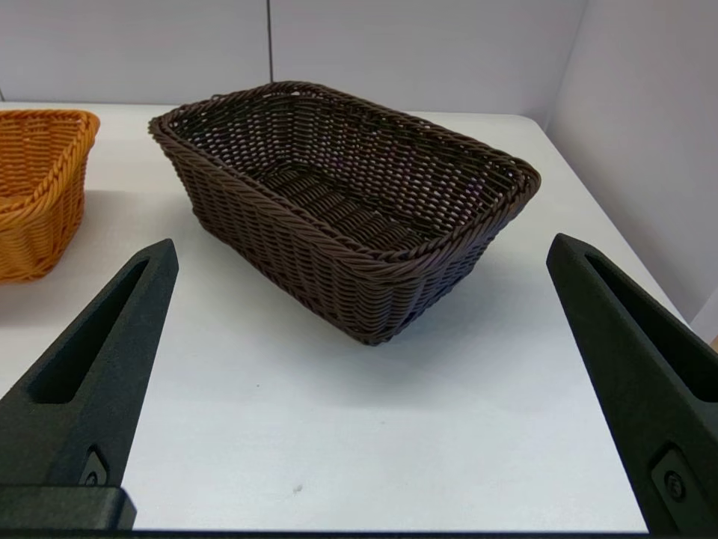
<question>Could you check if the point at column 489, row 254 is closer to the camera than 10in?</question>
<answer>No</answer>
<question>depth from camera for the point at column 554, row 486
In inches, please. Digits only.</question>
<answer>10.5</answer>
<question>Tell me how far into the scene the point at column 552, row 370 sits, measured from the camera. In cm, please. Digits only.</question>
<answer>33.2</answer>
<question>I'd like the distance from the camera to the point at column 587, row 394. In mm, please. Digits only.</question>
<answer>318</answer>
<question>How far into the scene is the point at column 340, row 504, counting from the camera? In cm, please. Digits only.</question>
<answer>25.1</answer>
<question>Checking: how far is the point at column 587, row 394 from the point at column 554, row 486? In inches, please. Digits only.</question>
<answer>2.9</answer>
